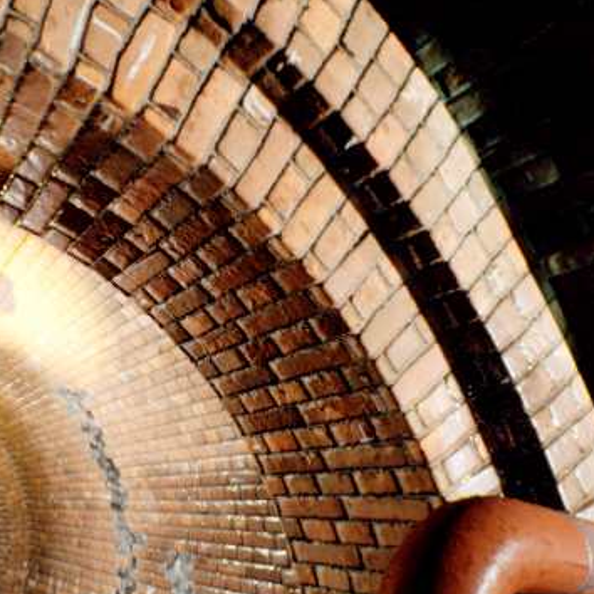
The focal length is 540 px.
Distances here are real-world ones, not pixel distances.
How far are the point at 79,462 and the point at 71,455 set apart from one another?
16 centimetres

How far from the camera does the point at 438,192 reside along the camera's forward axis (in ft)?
5.19

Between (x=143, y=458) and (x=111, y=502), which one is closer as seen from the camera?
(x=143, y=458)

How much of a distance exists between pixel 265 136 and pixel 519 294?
88 cm

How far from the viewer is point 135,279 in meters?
1.67

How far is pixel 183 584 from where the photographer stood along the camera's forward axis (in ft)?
11.7

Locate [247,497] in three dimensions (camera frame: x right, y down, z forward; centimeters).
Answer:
(-30, 121, 311)

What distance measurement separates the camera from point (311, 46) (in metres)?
1.38

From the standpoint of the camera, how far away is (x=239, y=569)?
3.17 metres

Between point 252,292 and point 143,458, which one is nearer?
point 252,292

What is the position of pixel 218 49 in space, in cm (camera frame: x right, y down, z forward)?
(-20, -59, 133)

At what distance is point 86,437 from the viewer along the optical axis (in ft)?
14.7

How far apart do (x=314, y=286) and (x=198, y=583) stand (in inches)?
115

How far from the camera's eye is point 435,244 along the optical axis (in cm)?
152

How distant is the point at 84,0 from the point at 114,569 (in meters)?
4.57

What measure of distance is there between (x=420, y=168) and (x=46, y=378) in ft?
12.7

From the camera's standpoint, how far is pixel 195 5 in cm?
125

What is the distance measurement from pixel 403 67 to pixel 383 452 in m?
1.07

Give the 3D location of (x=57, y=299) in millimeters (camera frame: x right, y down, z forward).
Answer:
(-1574, 19, 3325)

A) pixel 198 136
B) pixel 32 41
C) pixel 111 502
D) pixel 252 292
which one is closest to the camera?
pixel 32 41

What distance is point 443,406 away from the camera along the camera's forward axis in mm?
1560

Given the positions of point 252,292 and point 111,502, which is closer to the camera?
point 252,292

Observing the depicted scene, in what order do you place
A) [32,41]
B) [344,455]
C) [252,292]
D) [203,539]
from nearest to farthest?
1. [32,41]
2. [252,292]
3. [344,455]
4. [203,539]
